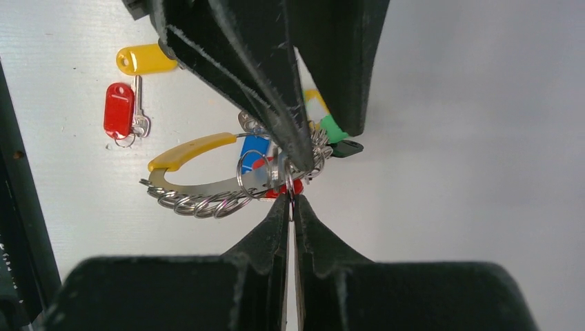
Q: What sign is the yellow-tagged key at (141,60)'s horizontal offset from centre if leftward counts as positive, negative or positive? Format: JSON
A: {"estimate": "positive"}
Q: To correct an aim that landed on the blue tag at (254,143) when the yellow-tagged key at (141,60) was the target, which way in the image should it move, right or left? Format: JSON
A: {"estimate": "left"}
Q: If you stood in front of the camera, facing it, which way, left or right, would you turn your head to look straight at the red tag at (119,113)? Format: JSON
A: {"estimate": "right"}
Q: If the blue tag at (254,143) were pushed straight away from the red tag at (119,113), which way would it move from the camera's view, left or right? Format: JSON
A: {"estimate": "right"}
